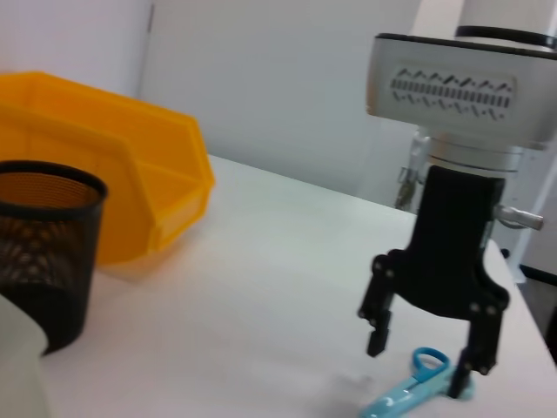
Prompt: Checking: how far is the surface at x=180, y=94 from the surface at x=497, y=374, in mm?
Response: 633 mm.

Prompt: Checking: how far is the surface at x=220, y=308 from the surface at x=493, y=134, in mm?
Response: 266 mm.

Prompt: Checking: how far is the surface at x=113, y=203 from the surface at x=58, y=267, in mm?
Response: 104 mm.

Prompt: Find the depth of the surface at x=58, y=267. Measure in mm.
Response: 332 mm.

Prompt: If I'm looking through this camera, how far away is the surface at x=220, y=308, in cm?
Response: 44.7 cm.

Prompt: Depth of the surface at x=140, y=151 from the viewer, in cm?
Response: 54.7 cm.

